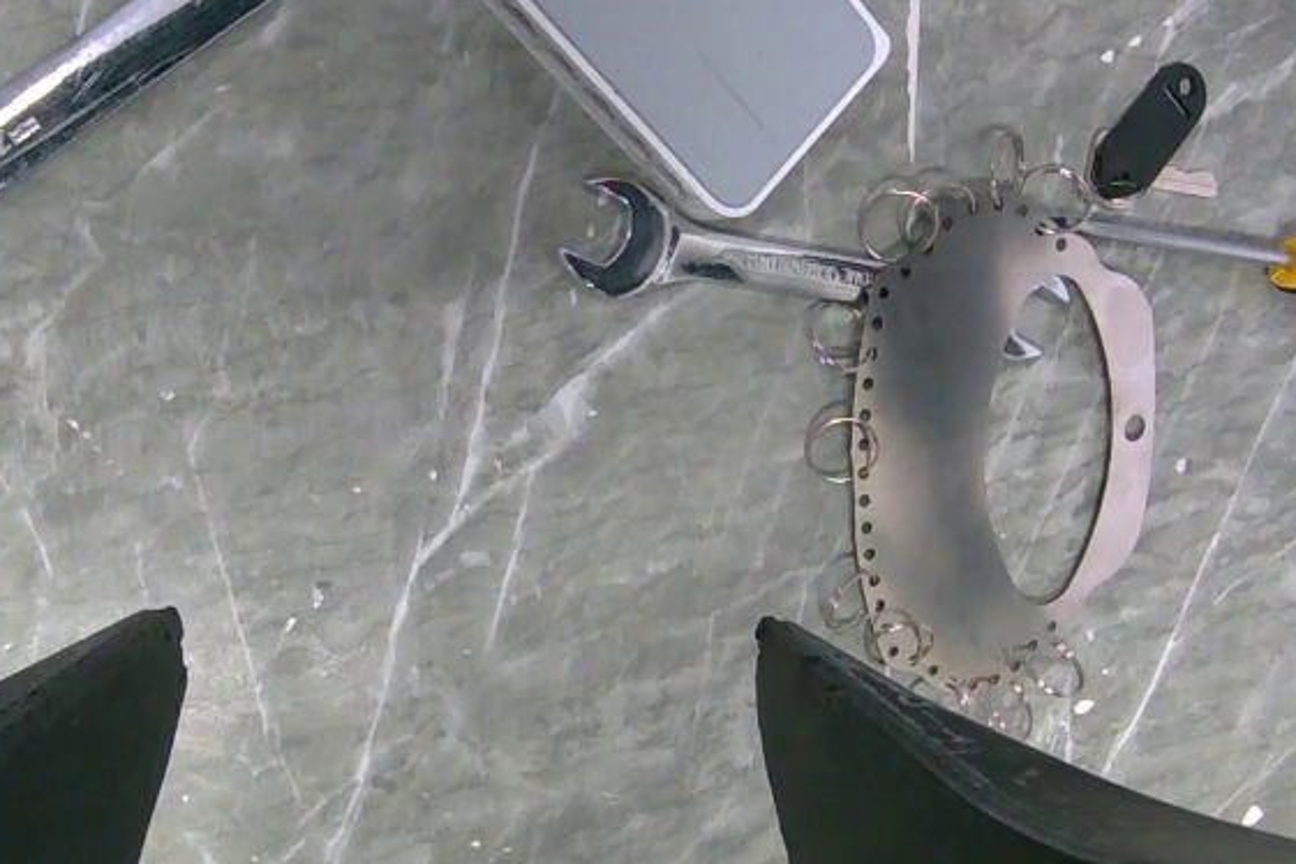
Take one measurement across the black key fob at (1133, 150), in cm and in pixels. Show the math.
Real span ≈ 5.2 cm
Endpoints: (1098, 192), (1199, 75)
Span in pixels = √((1199 − 1098)² + (192 − 75)²) = 155 px
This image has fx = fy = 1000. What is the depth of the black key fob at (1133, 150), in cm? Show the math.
Distance = focal length × real span ÷ span in pixels = 1000 × 5.2 ÷ 155 = 33.5 cm
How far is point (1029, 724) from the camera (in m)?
0.370
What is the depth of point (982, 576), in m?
0.350
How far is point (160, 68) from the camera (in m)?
0.259
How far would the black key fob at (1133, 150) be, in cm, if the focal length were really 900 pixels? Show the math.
Distance = focal length × real span ÷ span in pixels = 900 × 5.2 ÷ 155 = 30.2 cm
